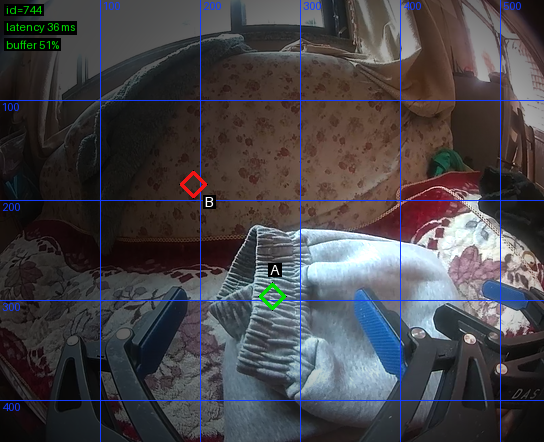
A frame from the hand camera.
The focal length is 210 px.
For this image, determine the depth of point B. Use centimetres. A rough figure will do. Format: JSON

{"answer_cm": 48}

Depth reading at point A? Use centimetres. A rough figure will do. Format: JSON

{"answer_cm": 15}

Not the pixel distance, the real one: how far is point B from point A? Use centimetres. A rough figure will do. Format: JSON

{"answer_cm": 42}

